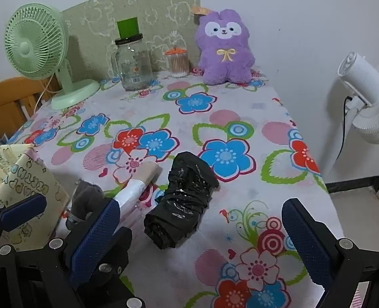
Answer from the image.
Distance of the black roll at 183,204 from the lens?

19.8 centimetres

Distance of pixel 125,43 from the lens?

42.1 centimetres

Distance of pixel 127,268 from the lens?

17.5 centimetres

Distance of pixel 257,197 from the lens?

22.3 centimetres

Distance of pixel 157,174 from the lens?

26.9 centimetres

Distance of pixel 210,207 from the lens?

22.2 centimetres

